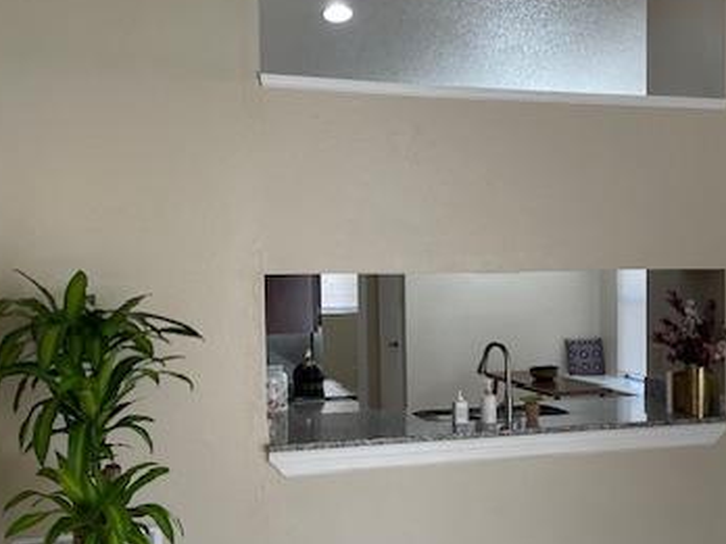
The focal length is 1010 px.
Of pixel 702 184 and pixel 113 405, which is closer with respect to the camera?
pixel 113 405

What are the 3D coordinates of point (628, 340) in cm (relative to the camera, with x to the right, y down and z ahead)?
(218, 56, 812)

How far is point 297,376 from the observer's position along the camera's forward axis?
5.73 meters

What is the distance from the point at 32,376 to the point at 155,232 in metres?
0.81

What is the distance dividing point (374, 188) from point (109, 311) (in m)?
1.13

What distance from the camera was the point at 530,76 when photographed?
6.44 m

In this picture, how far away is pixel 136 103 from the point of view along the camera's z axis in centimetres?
391

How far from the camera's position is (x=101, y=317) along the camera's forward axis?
11.3 feet

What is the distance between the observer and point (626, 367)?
8.11 m

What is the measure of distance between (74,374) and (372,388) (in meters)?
5.69

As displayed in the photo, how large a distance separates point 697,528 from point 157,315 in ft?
8.49

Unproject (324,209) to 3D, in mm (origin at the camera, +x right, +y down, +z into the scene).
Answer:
(-149, -248, 4087)

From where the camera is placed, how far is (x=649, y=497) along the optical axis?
444 centimetres

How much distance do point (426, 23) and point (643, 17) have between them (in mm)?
1328

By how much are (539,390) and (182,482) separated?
352 cm

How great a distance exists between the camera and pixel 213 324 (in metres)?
3.98

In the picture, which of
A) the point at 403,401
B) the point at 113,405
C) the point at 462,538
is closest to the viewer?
the point at 113,405

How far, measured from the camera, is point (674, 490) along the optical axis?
176 inches

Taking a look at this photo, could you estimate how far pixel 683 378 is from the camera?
180 inches

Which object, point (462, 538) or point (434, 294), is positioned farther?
point (434, 294)

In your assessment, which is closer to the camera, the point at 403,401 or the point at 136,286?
the point at 136,286

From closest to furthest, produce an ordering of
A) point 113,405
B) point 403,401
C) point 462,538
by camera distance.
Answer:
1. point 113,405
2. point 462,538
3. point 403,401

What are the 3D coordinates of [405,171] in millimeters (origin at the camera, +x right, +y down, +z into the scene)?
(179, -410, 4175)
